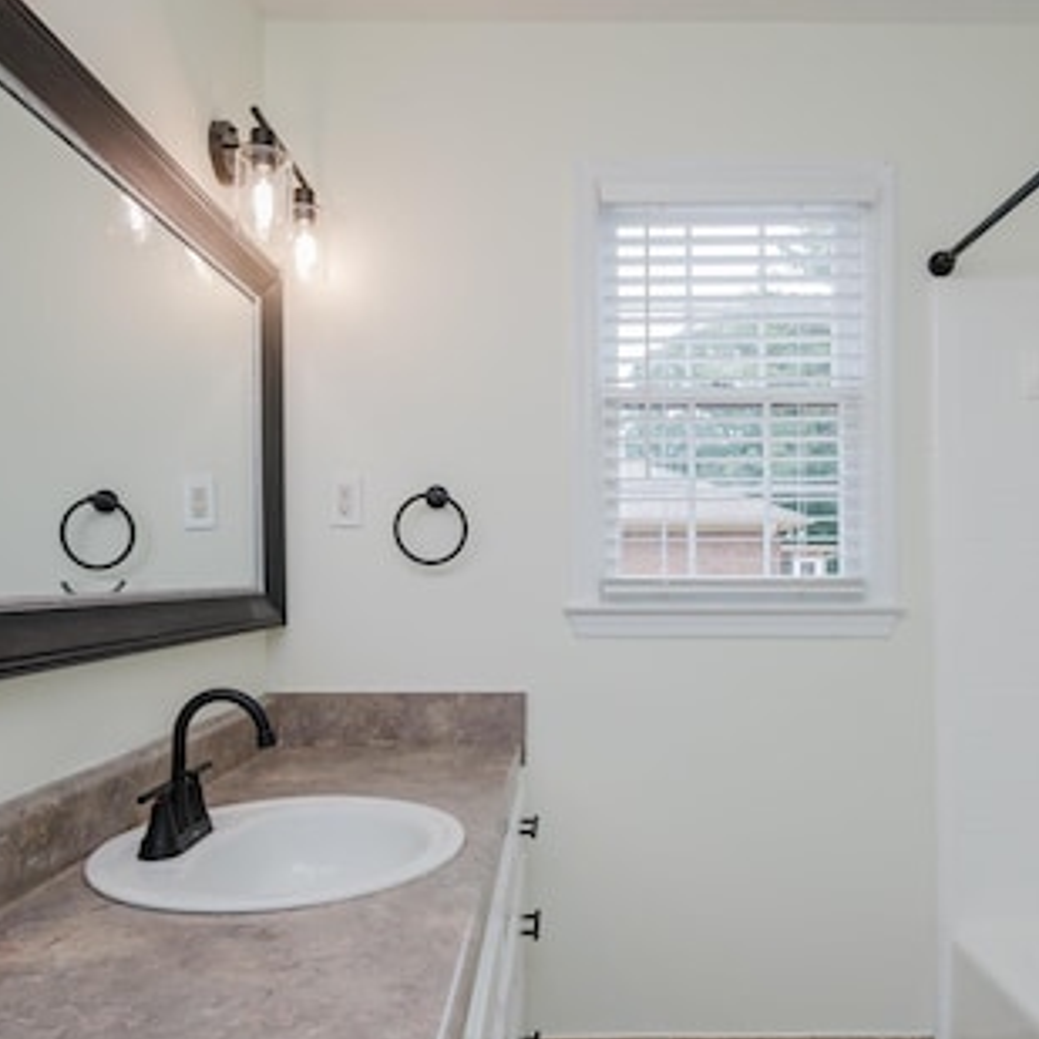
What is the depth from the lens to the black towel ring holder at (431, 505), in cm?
195.4
